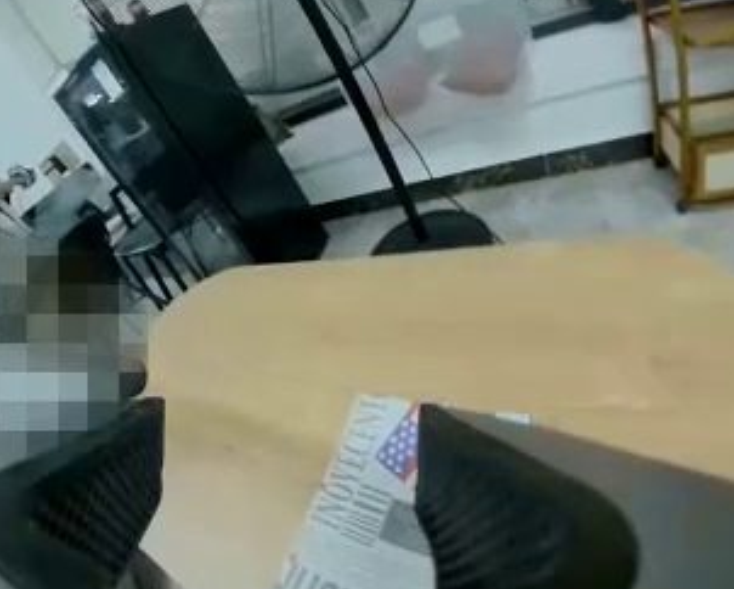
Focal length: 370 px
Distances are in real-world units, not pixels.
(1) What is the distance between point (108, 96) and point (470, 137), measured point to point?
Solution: 111.2 cm
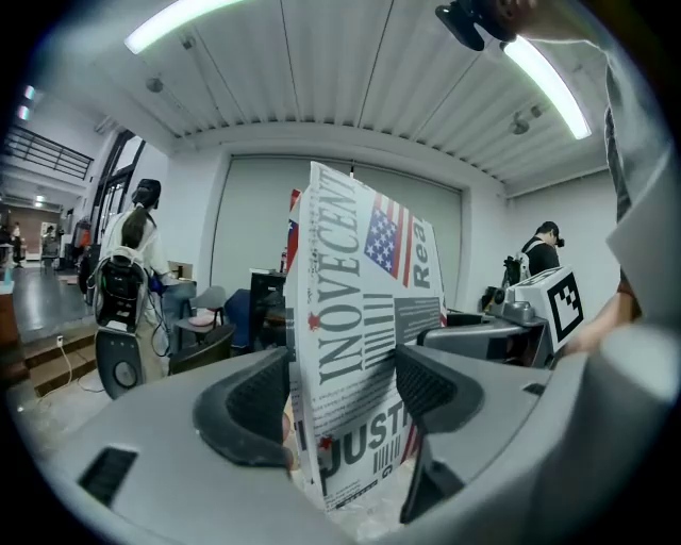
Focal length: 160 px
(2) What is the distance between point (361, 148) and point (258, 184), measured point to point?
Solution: 133.5 cm
